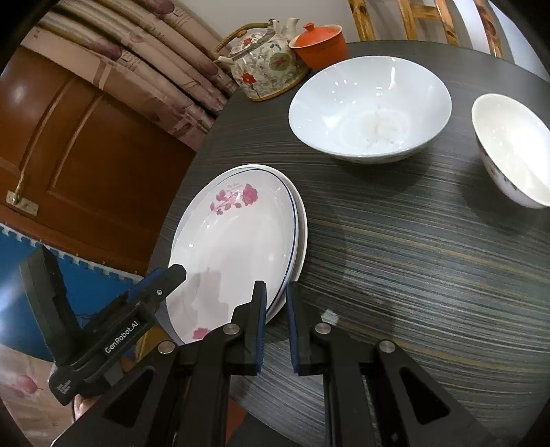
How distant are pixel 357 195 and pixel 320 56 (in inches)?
8.83

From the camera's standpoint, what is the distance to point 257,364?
2.60 inches

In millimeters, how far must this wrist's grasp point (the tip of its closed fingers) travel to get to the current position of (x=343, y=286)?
66

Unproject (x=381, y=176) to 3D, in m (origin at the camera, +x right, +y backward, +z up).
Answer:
(0.099, -0.175, 0.052)

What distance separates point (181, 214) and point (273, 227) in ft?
0.677

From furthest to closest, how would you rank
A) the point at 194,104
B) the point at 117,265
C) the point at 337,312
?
the point at 117,265
the point at 194,104
the point at 337,312

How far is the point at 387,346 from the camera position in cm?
6.3

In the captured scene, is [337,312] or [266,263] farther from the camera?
[266,263]

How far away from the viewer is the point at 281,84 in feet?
0.931

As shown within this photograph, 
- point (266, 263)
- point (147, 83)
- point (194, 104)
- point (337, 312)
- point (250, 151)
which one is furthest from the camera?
point (194, 104)

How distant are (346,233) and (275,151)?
0.147 meters

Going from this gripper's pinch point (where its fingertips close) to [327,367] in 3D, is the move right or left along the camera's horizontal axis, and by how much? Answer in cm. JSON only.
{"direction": "right", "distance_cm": 1.8}

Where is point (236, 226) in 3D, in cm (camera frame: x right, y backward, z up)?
(-4.1, -22.7, 0.7)

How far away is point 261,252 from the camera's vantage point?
203 millimetres

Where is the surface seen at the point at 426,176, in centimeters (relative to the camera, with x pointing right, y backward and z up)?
(13.6, -14.9, 5.0)

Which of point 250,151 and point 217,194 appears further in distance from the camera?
point 250,151

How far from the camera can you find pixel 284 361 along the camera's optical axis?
0.541ft

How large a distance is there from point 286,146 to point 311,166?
0.054 meters

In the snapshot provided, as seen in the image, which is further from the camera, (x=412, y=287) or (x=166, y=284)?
(x=166, y=284)

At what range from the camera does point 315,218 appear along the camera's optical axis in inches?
7.81

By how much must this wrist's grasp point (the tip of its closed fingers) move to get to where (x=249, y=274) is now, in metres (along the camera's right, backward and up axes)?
(-0.025, -0.076, -0.005)

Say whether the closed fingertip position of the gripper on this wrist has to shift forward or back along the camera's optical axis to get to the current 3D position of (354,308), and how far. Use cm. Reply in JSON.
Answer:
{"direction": "forward", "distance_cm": 2.3}

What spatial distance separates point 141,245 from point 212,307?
2.640ft

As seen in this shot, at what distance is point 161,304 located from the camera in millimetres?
288

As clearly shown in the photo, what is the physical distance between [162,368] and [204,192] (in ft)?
0.683

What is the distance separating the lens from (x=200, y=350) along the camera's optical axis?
66mm

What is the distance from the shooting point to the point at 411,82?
0.131m
